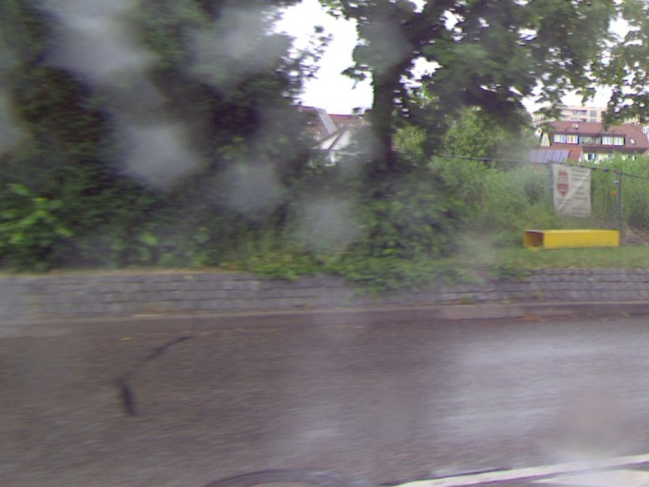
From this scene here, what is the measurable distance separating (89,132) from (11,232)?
3.80 feet

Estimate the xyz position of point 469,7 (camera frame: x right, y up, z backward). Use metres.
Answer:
(1.59, 2.54, -8.89)

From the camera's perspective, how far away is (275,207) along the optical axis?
941 cm

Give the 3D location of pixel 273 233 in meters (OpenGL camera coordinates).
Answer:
(-0.48, 0.11, -8.78)

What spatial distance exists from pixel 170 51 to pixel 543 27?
13.7ft

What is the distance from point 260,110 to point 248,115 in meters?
0.17

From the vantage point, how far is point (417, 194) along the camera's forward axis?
9.30 m

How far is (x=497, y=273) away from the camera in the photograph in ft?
28.6

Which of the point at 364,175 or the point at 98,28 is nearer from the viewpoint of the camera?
the point at 98,28

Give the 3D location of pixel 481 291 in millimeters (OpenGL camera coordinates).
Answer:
(1645, -491, -8512)

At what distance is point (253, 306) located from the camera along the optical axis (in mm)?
8178

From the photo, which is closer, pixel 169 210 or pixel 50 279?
pixel 50 279

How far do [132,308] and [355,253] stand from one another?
210 centimetres

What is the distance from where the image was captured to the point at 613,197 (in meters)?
23.8

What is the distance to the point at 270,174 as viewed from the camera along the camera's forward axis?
9279mm

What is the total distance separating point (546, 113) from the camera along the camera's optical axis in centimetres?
1143

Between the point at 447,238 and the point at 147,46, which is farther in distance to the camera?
the point at 447,238

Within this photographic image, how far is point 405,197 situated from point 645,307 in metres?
2.95

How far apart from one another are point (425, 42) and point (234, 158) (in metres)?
2.26

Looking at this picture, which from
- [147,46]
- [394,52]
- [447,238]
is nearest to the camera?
[147,46]

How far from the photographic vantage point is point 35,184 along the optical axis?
8.57 meters

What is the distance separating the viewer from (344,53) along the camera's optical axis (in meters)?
8.75

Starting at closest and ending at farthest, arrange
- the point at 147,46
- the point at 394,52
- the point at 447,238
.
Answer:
the point at 147,46 < the point at 394,52 < the point at 447,238
